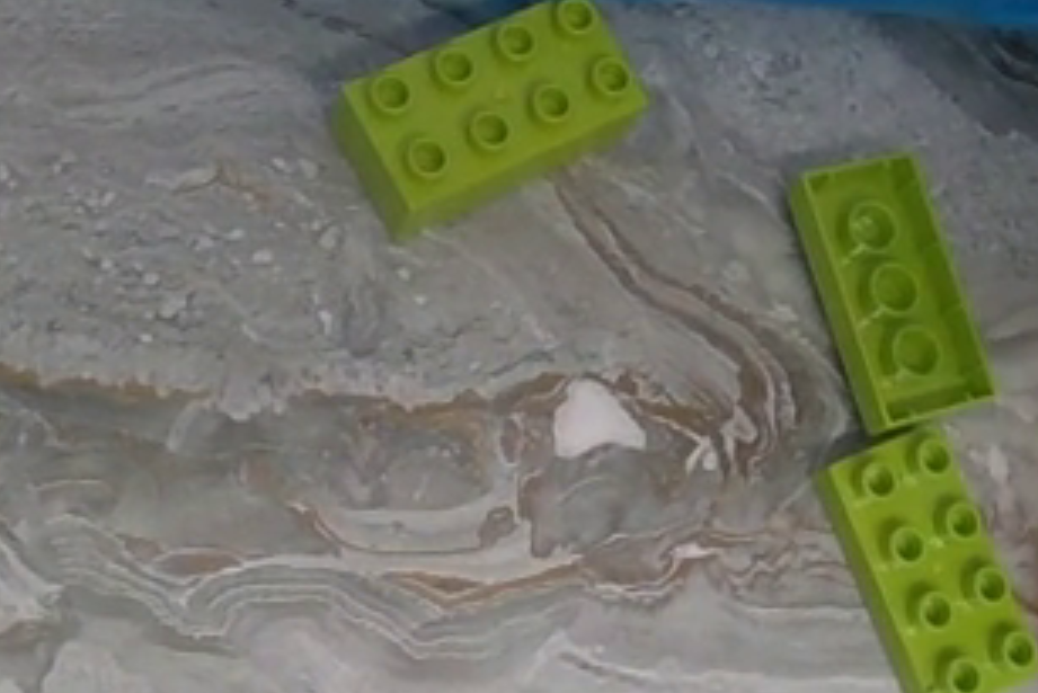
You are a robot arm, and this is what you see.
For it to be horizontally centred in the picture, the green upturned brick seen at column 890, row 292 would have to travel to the left.
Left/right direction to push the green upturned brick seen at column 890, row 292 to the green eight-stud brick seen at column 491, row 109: left.
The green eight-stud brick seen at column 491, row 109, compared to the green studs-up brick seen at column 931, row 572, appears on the left side in the image.
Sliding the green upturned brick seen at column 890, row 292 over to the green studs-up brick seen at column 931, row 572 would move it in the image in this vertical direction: down.
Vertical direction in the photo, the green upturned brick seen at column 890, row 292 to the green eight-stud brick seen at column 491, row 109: up.
